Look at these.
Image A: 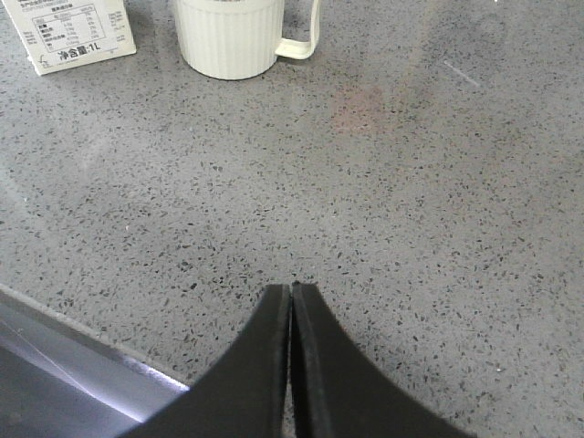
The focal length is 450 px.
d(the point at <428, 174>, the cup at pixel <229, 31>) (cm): 15.9
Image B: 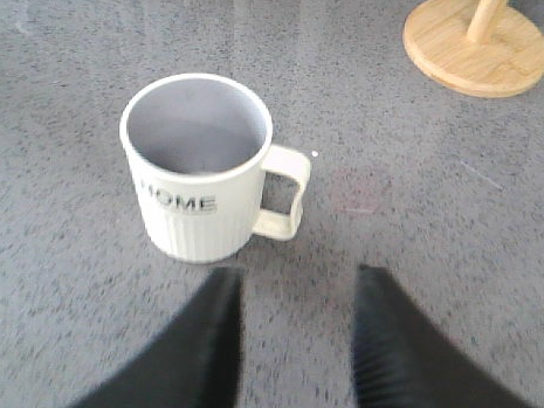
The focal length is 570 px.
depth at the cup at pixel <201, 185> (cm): 30.1
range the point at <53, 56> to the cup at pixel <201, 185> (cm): 23.7
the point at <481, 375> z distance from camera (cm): 7.7
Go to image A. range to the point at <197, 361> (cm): 21.3
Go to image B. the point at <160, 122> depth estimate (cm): 34.9
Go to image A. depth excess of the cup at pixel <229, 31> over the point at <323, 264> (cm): 4.8
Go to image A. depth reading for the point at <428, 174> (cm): 29.1
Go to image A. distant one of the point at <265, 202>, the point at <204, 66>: point at <204, 66>
